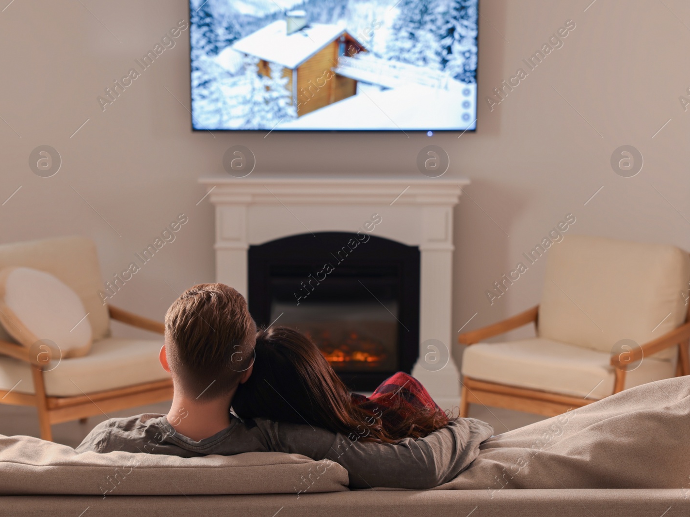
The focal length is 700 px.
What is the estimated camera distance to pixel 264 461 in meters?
1.00

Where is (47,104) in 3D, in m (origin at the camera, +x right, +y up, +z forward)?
(-1.58, 0.82, 3.68)

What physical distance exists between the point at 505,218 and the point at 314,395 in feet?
9.33

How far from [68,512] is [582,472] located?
0.73m

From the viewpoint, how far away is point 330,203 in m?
3.56

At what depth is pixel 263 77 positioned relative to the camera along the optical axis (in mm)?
3614

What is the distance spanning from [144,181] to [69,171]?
40 cm

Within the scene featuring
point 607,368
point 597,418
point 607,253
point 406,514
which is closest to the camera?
point 406,514

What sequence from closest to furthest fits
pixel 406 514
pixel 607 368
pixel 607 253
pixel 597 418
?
1. pixel 406 514
2. pixel 597 418
3. pixel 607 368
4. pixel 607 253

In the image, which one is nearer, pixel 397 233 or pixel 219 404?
pixel 219 404

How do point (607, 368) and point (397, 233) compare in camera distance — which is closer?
point (607, 368)

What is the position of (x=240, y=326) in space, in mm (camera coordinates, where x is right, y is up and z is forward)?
(-169, -110, 1122)

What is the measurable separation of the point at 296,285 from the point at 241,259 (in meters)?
0.31

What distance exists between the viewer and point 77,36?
365 centimetres

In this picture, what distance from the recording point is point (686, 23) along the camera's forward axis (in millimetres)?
3589

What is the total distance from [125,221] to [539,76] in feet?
7.70

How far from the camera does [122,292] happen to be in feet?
12.6

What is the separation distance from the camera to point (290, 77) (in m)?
3.62

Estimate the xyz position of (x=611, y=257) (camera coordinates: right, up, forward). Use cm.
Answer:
(122, 0, 320)

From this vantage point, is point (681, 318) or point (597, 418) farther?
point (681, 318)

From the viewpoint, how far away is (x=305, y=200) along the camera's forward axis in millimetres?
3552

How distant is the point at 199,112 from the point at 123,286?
105 cm

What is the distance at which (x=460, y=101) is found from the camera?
3.64 metres
